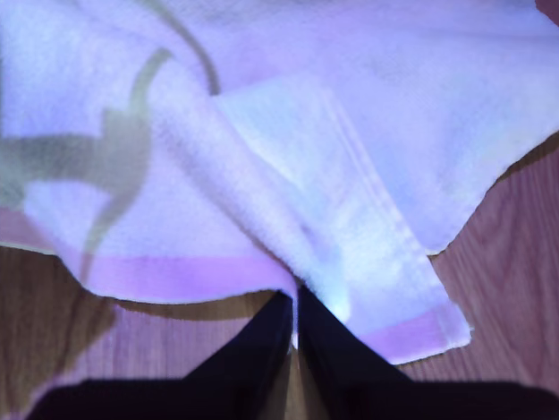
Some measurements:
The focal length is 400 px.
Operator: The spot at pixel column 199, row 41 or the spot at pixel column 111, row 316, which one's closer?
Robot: spot at pixel column 111, row 316
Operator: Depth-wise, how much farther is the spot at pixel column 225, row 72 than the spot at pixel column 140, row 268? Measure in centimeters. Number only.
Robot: 2.2
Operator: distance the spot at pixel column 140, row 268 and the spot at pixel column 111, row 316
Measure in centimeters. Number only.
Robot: 1.9
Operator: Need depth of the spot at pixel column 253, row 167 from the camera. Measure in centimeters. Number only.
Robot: 13.9
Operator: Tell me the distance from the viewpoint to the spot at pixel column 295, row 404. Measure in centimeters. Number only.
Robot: 13.7
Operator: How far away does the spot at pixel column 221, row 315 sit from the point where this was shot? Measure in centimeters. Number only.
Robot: 14.3
